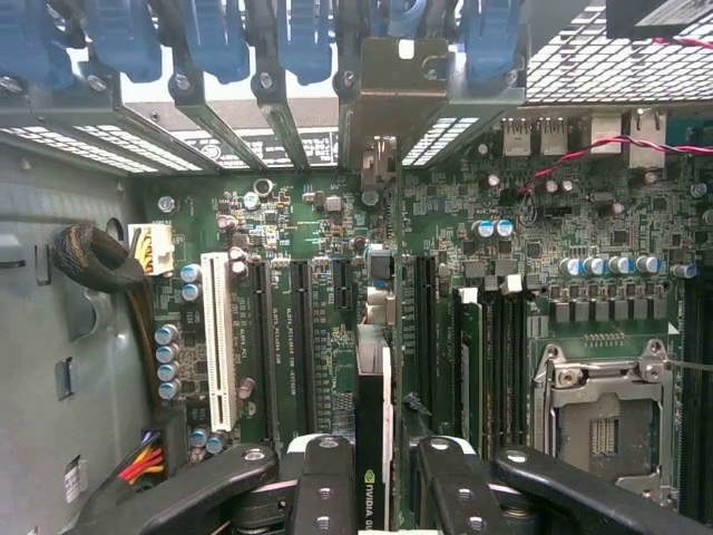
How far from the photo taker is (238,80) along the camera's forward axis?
104 mm

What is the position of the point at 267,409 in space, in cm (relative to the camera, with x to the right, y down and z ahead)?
(-4.5, 7.0, 22.3)

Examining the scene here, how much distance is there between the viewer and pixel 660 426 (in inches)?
9.15

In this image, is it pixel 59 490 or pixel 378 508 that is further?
pixel 59 490

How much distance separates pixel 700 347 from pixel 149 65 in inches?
10.96

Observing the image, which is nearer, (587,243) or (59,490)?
(59,490)

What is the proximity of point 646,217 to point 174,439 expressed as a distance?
10.27 inches

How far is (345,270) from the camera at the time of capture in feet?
0.72

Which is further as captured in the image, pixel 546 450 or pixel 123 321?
pixel 546 450

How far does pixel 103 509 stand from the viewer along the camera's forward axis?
164 millimetres

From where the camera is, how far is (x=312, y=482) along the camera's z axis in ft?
0.29

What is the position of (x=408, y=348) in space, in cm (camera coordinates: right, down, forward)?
(2.7, 3.8, 22.3)

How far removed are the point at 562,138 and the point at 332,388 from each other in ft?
0.54

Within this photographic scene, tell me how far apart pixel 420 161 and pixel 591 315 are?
121 mm

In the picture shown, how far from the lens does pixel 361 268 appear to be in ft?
0.72

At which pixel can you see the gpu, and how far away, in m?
(375, 418), 0.124 m

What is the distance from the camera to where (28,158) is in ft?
0.47

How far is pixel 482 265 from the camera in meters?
0.22
